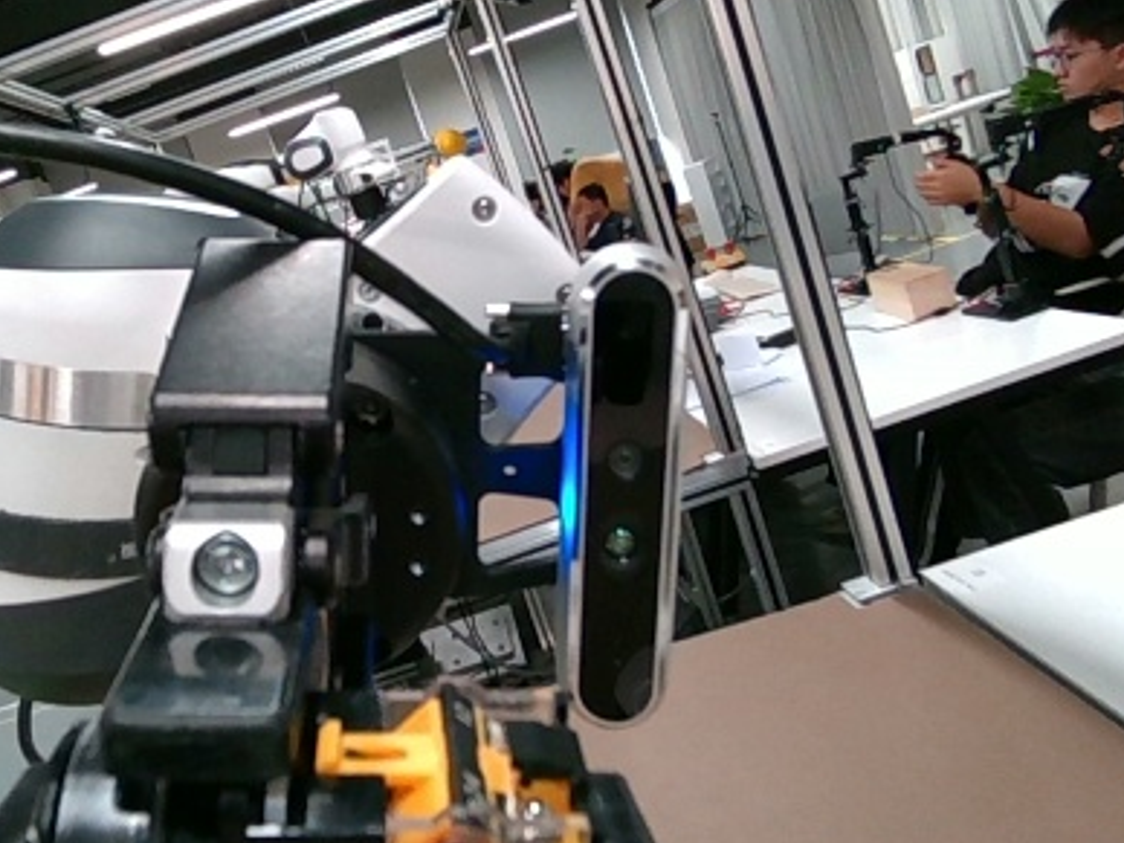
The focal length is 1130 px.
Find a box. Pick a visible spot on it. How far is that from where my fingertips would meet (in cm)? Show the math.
Where the fingertips would meet: at (336, 821), depth ≈ 16.4 cm
Box: at (908, 291), depth ≈ 250.1 cm
Ahead = object depth - fingertip depth = 250.1 - 16.4 = 233.7 cm
Right of the fingertips ≈ 112.6 cm
Down from the fingertips ≈ -33.4 cm
Total distance = √(ahead² + right² + down²) = √(233.7² + 112.6² + (-33.4)²) = 261.6 cm
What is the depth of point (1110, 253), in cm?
234.6
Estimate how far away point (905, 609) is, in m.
1.20
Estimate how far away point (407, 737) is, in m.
0.14
